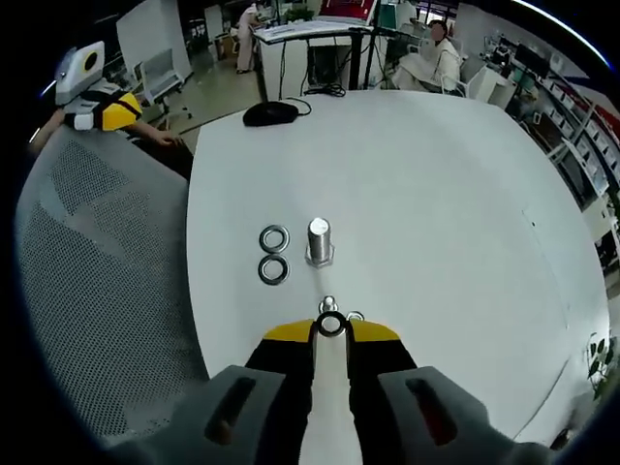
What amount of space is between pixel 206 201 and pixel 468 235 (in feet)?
1.262

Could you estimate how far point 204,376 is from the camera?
172mm

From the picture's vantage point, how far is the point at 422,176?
290mm

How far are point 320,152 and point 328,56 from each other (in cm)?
236.1

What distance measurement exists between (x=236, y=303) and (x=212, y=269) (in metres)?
0.054

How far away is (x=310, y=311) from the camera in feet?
0.654

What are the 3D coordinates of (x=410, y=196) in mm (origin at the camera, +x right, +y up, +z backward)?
(123, 51, -270)

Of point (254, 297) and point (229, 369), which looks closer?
point (229, 369)

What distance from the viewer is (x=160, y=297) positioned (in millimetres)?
186

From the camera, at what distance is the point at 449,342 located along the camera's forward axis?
0.177 meters

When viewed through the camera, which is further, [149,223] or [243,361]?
[149,223]

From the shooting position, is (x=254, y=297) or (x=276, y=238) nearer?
(x=254, y=297)

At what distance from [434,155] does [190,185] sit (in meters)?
0.431

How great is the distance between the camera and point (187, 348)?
7.22 inches

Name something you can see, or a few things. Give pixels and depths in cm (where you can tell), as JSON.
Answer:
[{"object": "thin threaded stud", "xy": [329, 305]}, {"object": "small dark washer", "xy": [322, 325]}, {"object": "grey mesh chair", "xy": [97, 291]}, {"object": "thicker bolt", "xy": [320, 240], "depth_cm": 17.3}]

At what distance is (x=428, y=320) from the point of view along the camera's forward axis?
0.629 feet

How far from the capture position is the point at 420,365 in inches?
6.58

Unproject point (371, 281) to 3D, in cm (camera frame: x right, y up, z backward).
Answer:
(5.2, -5.4, -21.5)
